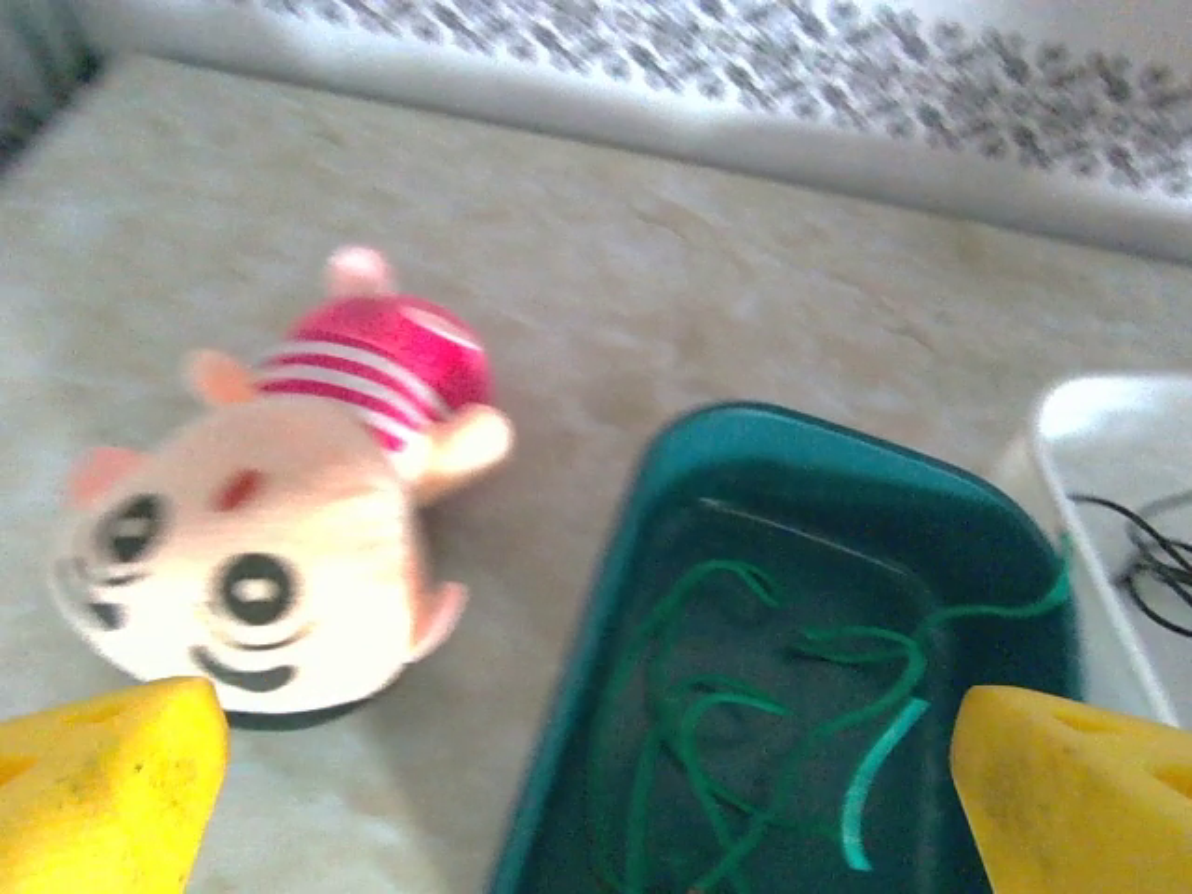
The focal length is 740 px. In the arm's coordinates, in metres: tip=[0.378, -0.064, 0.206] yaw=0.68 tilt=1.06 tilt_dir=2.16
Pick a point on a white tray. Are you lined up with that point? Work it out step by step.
White tray: at (1107, 436)
Going straight down, the gripper lands at: (517, 840)
Gap right in the image ≈ 0.271 m
Gap up in the image ≈ 0.177 m
Image right, in the arm's axes = (cos(yaw), sin(yaw)) = (cos(0.68), sin(0.68)) = (0.778, 0.629)
Image up, in the arm's axes = (-sin(yaw), cos(yaw)) = (-0.629, 0.778)
Move = gap right × image right + gap up × image up = 0.271 × (0.778, 0.629) + 0.177 × (-0.629, 0.778) = (0.100, 0.308) m
Target = tip + move = (0.378, -0.064) + (0.100, 0.308) = (0.478, 0.244) m
Distance to move = √(0.100² + 0.308²) = 0.324 m
Lined up (within 0.02 m)? 0.324 ≥ 0.02, so no
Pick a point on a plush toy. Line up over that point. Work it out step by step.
Plush toy: at (250, 557)
Going straight down, the gripper lands at: (517, 840)
Gap right in the image ≈ -0.081 m
Gap up in the image ≈ 0.067 m
Image right, in the arm's axes = (cos(yaw), sin(yaw)) = (cos(0.68), sin(0.68)) = (0.778, 0.629)
Image up, in the arm's axes = (-sin(yaw), cos(yaw)) = (-0.629, 0.778)
Move = gap right × image right + gap up × image up = -0.081 × (0.778, 0.629) + 0.067 × (-0.629, 0.778) = (-0.105, 0.001) m
Target = tip + move = (0.378, -0.064) + (-0.105, 0.001) = (0.273, -0.063) m
Distance to move = √((-0.105)² + 0.001²) = 0.105 m
Lined up to begin with (within 0.02 m)? 0.105 ≥ 0.02, so no
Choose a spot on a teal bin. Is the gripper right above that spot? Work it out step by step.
Teal bin: at (785, 641)
Going straight down, the gripper lands at: (517, 840)
Gap right in the image ≈ 0.110 m
Gap up in the image ≈ 0.082 m
Image right, in the arm's axes = (cos(yaw), sin(yaw)) = (cos(0.68), sin(0.68)) = (0.778, 0.629)
Image up, in the arm's axes = (-sin(yaw), cos(yaw)) = (-0.629, 0.778)
Move = gap right × image right + gap up × image up = 0.110 × (0.778, 0.629) + 0.082 × (-0.629, 0.778) = (0.034, 0.133) m
Target = tip + move = (0.378, -0.064) + (0.034, 0.133) = (0.412, 0.069) m
Distance to move = √(0.034² + 0.133²) = 0.137 m
Lined up (within 0.02 m)? 0.137 ≥ 0.02, so no
